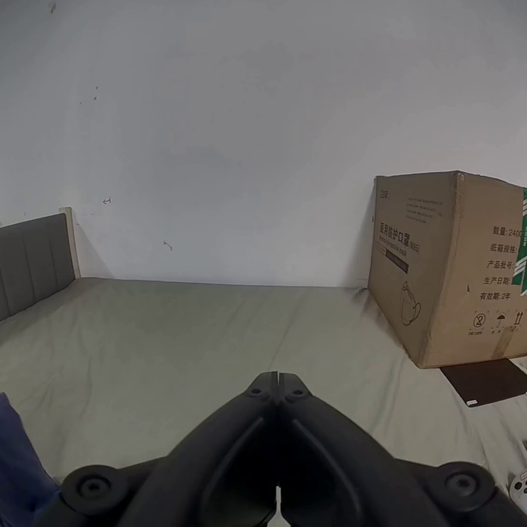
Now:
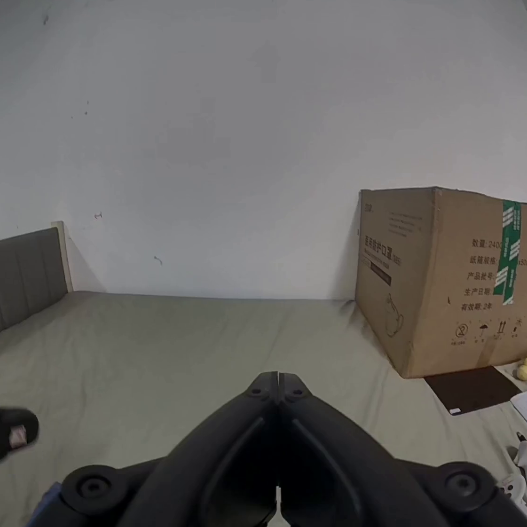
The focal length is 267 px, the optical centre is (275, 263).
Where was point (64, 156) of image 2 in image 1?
[72, 142]
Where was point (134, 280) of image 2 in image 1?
[143, 266]
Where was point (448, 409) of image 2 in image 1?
[465, 400]
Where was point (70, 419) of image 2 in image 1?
[75, 407]
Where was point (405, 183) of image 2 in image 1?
[420, 170]
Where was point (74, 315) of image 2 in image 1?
[82, 301]
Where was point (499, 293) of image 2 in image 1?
[518, 283]
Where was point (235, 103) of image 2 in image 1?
[247, 86]
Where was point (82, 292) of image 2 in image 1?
[89, 279]
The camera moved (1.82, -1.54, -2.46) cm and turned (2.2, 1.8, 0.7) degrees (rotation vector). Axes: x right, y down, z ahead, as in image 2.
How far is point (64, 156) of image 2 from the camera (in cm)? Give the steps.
In image 1: (72, 142)
Lens distortion: too large to triangulate
Estimated depth: about 105.4 cm
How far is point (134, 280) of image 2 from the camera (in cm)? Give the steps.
In image 1: (143, 266)
Lens distortion: too large to triangulate
Estimated depth: about 121.0 cm
